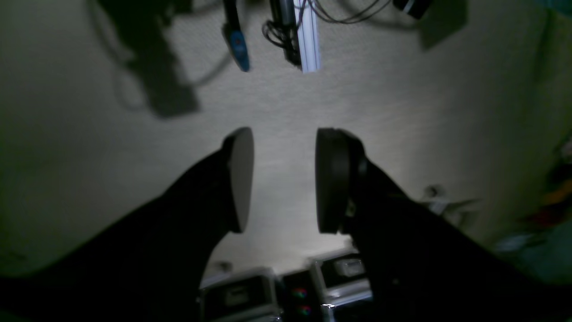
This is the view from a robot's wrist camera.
<question>Is point (x=340, y=174) less than 20 cm out from the lens? Write 1 for yes and 0 for no.</question>
<answer>1</answer>
